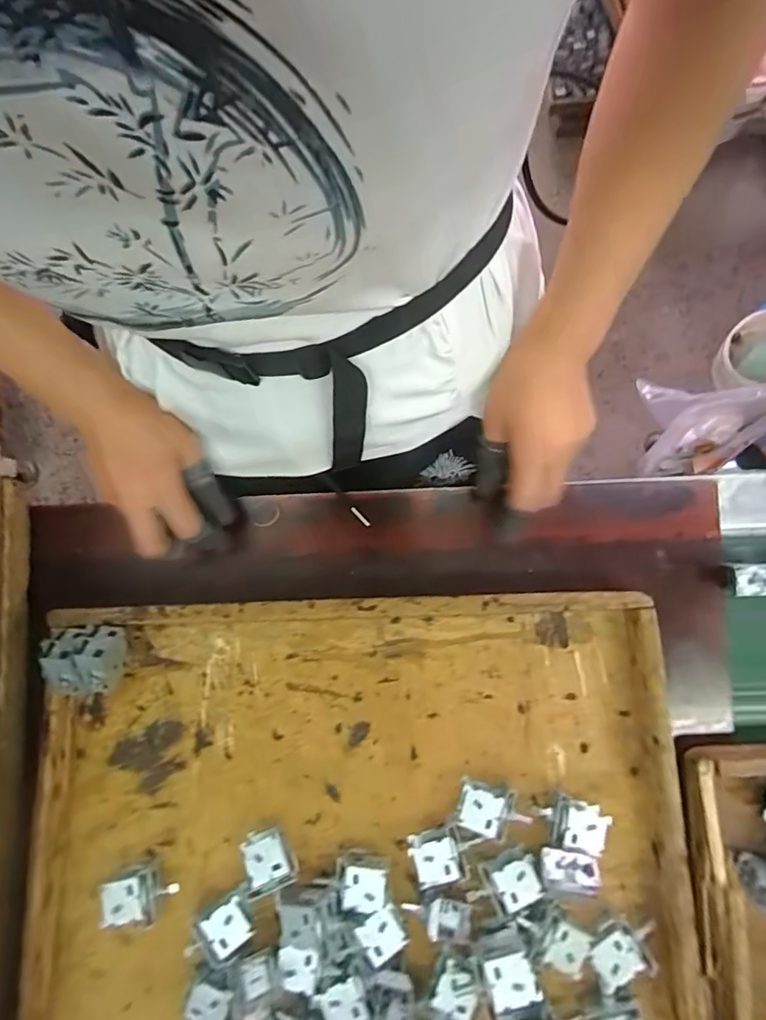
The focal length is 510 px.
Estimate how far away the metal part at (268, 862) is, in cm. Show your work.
Edge pixels: (258, 831), (274, 891)
Actual size ≈ 4.9 cm
Size in pixels = √((274 − 258)² + (891 − 831)²) = 62 px
Distance = focal length × actual size ÷ size in pixels = 510 × 4.9 ÷ 62 = 40.3 cm
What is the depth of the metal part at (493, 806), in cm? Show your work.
Edge pixels: (455, 818), (531, 818)
Actual size ≈ 6.0 cm
Size in pixels = 531 − 455 = 76 px
Distance = focal length × actual size ÷ size in pixels = 510 × 6.0 ÷ 76 = 40.3 cm
